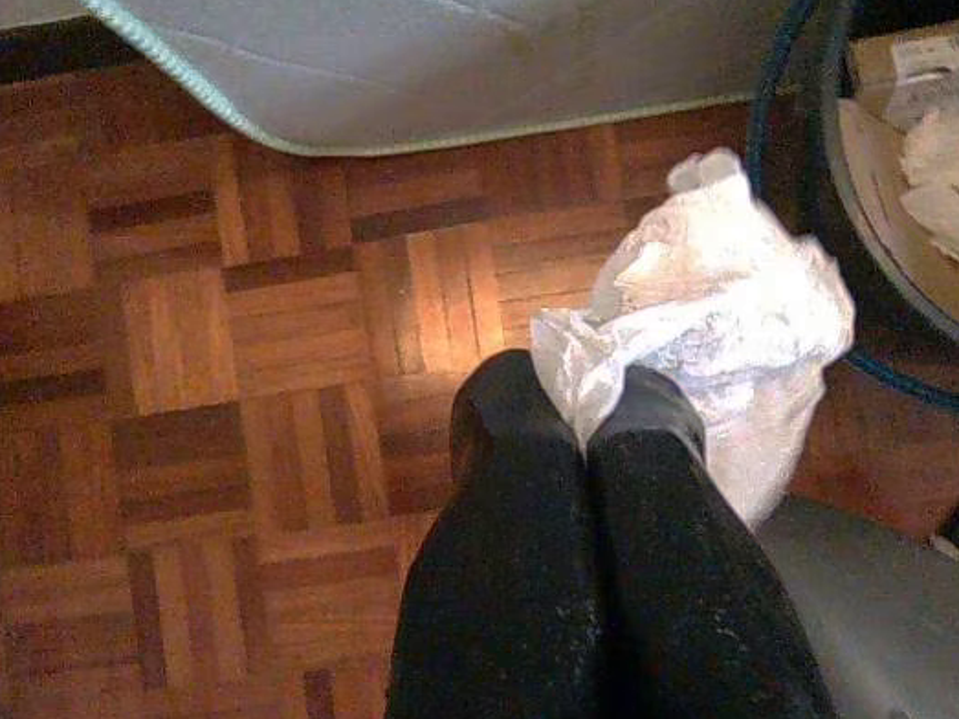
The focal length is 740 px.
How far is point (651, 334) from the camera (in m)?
0.097
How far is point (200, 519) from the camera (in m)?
0.665
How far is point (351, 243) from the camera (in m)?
0.666
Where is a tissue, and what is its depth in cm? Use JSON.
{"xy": [717, 332], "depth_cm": 10.6}
